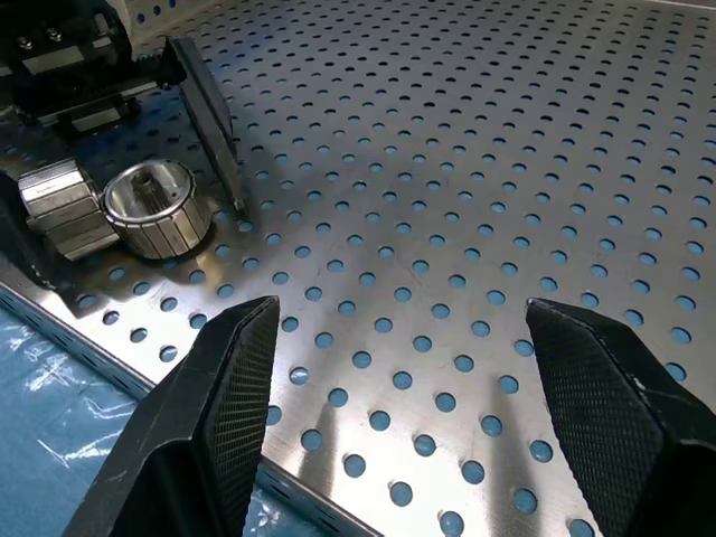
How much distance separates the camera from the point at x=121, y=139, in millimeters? Roughly 228 mm
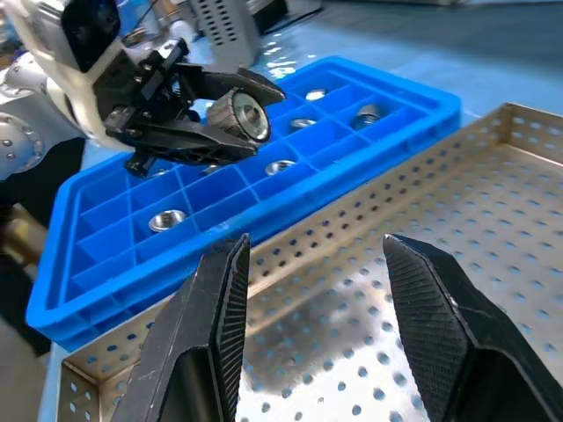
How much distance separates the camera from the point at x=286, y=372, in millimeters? Roughly 213 mm
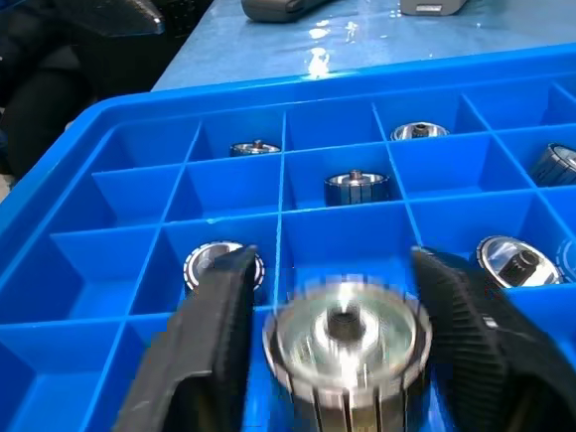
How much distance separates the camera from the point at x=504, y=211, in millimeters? Roughly 162 mm
